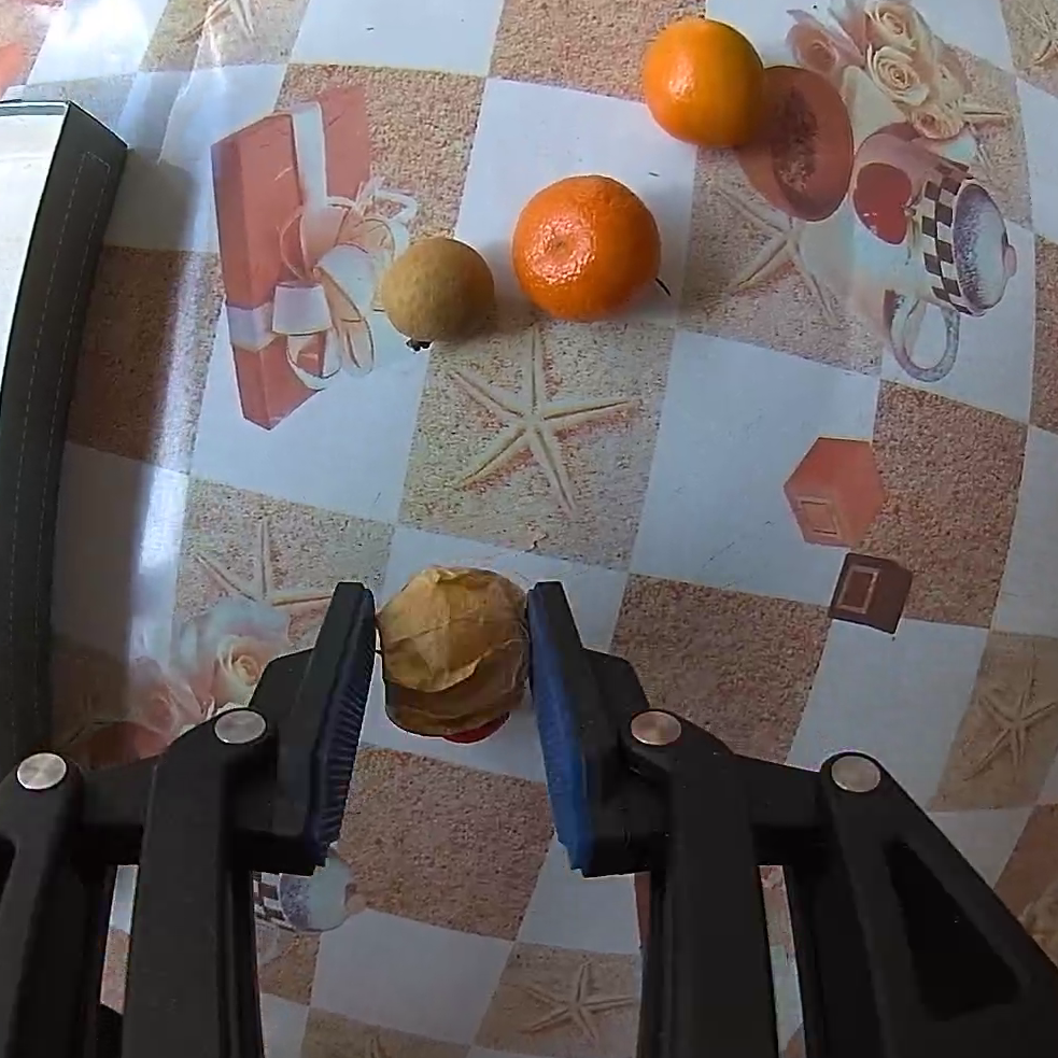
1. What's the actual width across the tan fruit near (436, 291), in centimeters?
2.7 centimeters
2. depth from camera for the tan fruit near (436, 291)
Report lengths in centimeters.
15.4 centimeters
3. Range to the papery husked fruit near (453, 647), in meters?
0.106 meters
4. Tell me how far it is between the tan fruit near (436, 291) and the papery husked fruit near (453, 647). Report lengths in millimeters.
84 millimeters
